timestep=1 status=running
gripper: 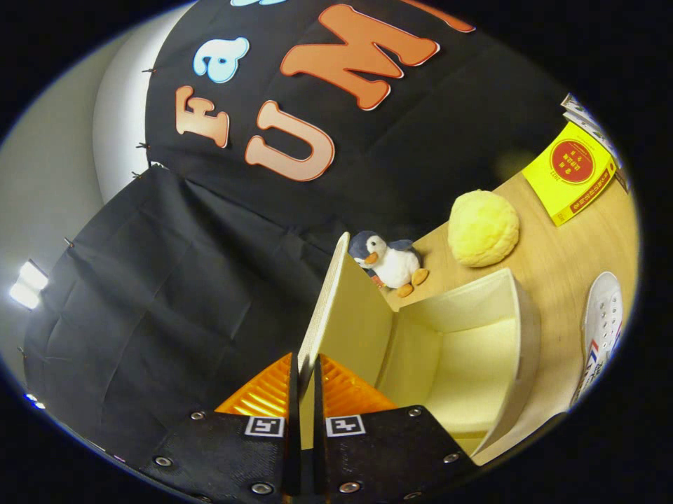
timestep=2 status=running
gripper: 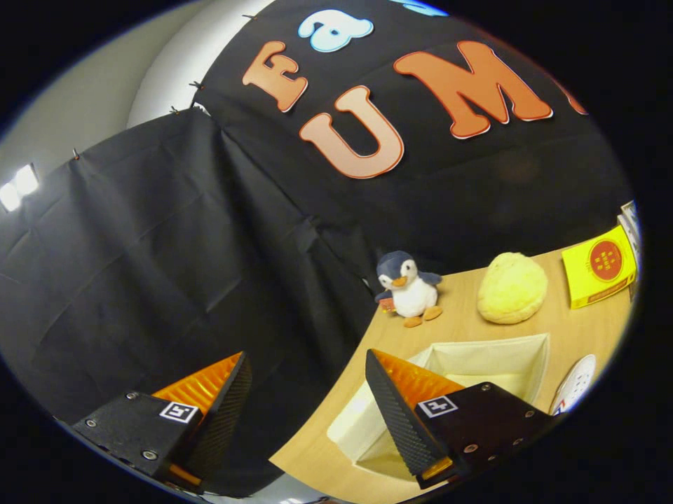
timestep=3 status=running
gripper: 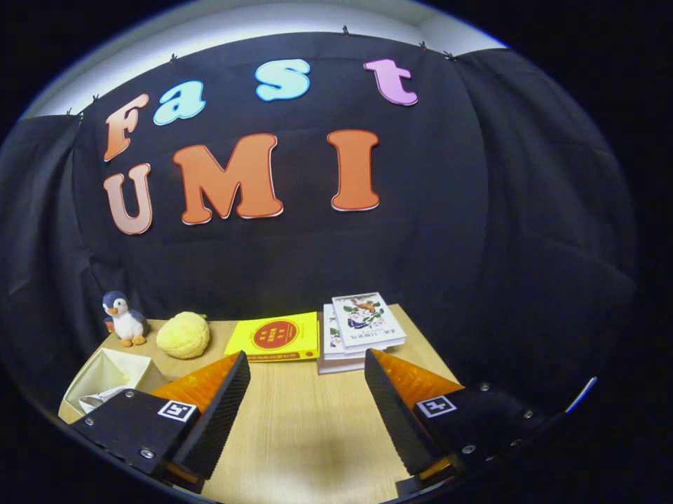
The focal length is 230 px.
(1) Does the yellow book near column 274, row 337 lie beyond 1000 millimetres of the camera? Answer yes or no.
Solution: No.
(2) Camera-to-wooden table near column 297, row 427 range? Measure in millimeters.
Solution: 314
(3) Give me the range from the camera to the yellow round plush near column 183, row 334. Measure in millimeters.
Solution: 472
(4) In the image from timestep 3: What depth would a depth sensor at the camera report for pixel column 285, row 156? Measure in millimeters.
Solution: 655
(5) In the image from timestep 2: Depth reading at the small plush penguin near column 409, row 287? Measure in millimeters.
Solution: 541
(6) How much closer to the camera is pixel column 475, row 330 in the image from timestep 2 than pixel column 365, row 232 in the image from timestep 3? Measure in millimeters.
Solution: 310
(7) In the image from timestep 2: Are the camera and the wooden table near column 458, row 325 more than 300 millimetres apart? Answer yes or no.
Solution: Yes.
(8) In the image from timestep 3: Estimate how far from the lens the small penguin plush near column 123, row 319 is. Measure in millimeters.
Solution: 470
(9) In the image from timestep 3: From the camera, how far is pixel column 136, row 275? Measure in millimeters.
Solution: 696
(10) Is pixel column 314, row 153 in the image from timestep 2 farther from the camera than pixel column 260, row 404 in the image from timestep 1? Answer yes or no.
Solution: Yes.
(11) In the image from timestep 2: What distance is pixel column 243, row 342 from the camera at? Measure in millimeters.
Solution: 712
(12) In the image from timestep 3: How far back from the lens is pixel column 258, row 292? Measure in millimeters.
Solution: 768
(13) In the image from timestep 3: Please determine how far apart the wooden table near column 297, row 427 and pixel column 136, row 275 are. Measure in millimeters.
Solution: 910
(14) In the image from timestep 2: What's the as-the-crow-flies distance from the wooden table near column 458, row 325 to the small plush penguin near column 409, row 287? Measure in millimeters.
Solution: 177
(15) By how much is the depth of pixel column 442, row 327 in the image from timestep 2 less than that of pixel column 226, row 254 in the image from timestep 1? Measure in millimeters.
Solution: 342
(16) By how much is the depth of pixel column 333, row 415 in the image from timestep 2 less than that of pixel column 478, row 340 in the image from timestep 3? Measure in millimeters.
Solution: 362
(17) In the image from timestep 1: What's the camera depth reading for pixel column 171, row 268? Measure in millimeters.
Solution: 744
